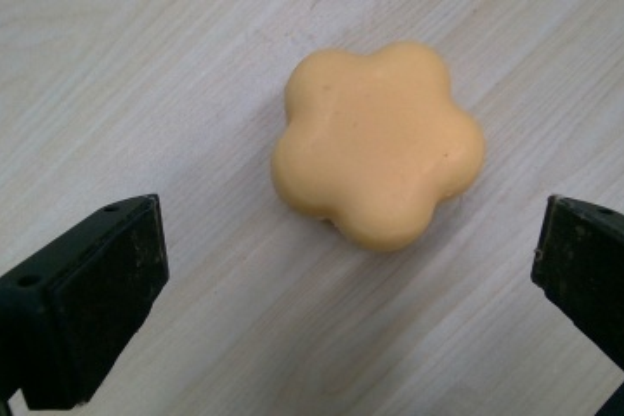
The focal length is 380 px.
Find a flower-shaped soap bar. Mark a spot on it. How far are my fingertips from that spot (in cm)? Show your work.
Where the fingertips would meet: pixel (357, 214), depth ≈ 11.2 cm
Flower-shaped soap bar: pixel (378, 151), depth ≈ 10.5 cm
Ahead = object depth - fingertip depth = 10.5 - 11.2 = -0.7 cm
Right of the fingertips ≈ 0.5 cm
Down from the fingertips ≈ -1.8 cm
Straight-line distance = sqrt(ahead^2 + right^2 + down^2) = sqrt((-0.7)^2 + 0.5^2 + (-1.8)^2) = 2.0 cm
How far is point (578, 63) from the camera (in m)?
0.146
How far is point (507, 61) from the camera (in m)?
0.146
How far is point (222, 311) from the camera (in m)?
0.132
